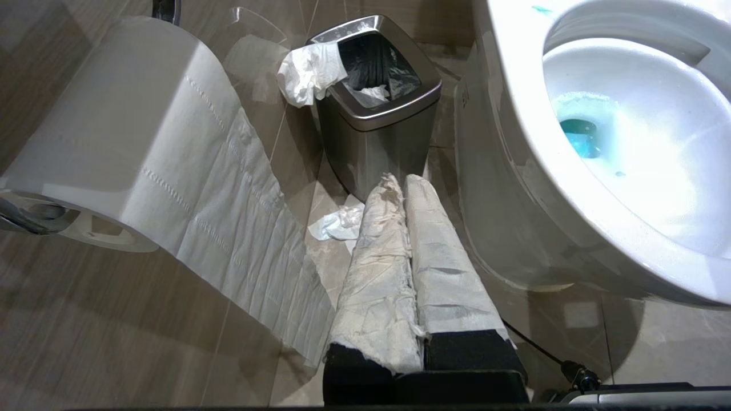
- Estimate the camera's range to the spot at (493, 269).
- Approximately 711 mm
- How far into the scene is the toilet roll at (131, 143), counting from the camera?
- Approximately 150 mm
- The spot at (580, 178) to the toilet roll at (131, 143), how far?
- Approximately 377 mm
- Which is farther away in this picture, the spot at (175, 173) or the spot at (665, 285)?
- The spot at (665, 285)
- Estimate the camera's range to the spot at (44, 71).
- Approximately 196 mm
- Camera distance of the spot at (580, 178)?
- Approximately 366 mm
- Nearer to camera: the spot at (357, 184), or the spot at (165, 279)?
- The spot at (165, 279)
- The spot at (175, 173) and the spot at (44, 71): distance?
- Approximately 107 mm
